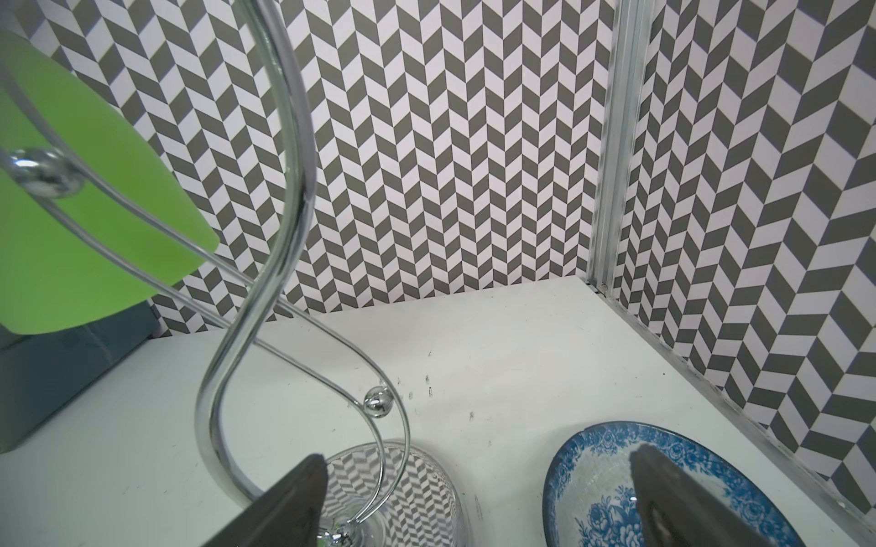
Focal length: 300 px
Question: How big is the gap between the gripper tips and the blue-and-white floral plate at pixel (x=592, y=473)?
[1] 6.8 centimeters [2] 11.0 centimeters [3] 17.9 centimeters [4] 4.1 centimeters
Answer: [3]

